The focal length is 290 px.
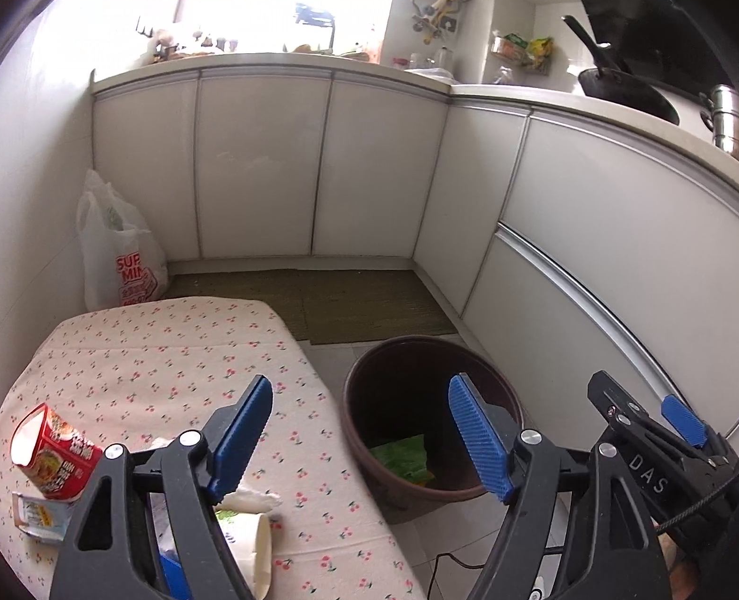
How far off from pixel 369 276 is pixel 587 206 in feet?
2.679

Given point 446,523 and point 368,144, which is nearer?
point 446,523

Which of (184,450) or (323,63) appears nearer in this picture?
(184,450)

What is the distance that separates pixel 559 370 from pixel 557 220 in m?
0.310

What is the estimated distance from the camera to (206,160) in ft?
2.304

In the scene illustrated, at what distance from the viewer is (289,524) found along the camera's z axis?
21.5cm

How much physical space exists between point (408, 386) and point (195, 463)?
0.441m

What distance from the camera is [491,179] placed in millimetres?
681

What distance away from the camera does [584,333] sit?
44.3 centimetres

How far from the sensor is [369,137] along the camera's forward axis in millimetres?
815

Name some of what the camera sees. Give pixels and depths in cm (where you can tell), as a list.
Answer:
- bin [433,418]: 50.8 cm
- black wok [626,95]
- paper cup [254,545]
- table [169,352]: 35.3 cm
- green mat [367,300]: 99.6 cm
- crumpled green wrapper [405,458]: 51.5 cm

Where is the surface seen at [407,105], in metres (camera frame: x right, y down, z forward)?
(0.127, -0.623, 0.775)

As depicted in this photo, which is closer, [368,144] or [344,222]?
[368,144]

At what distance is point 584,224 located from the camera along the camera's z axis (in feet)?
1.417

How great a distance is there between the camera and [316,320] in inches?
34.30

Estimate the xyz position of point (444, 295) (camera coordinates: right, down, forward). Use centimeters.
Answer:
(25.0, -1.7, 95.2)

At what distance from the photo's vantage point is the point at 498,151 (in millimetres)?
635

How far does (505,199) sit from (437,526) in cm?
75.1
